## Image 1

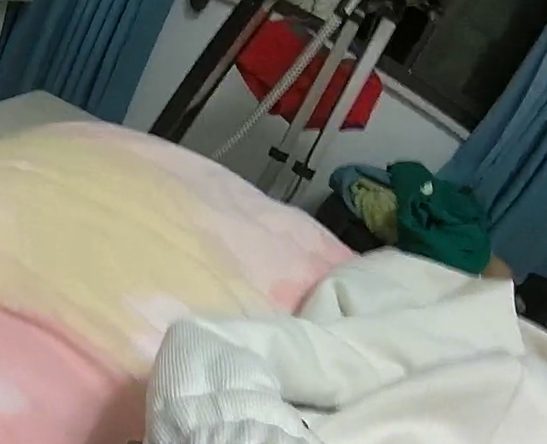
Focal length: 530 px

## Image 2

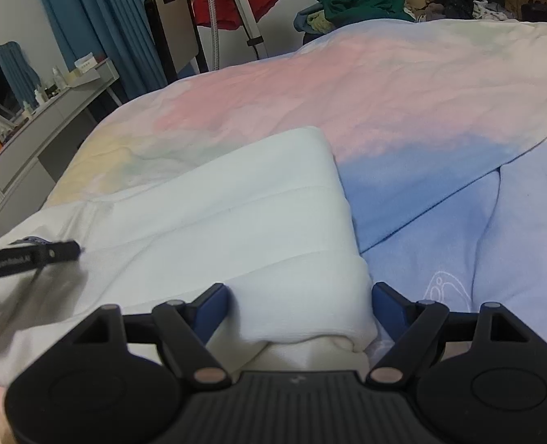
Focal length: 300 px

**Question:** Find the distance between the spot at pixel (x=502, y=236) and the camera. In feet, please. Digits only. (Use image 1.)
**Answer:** 6.4

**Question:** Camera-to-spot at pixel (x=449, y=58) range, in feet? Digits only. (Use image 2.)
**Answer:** 1.2

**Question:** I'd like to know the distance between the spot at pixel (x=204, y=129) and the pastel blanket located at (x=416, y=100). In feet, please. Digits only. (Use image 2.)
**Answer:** 1.1

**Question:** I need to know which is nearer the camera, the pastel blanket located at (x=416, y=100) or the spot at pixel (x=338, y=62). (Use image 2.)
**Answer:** pastel blanket located at (x=416, y=100)

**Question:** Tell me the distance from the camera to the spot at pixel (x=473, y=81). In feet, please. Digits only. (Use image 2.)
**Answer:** 1.0

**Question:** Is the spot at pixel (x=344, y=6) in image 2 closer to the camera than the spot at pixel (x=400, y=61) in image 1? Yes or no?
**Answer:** yes

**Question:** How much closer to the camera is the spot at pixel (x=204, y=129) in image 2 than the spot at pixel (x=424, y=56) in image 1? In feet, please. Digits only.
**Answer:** 4.9

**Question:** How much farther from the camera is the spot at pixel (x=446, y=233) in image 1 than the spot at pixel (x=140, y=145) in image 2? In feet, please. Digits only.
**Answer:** 3.2

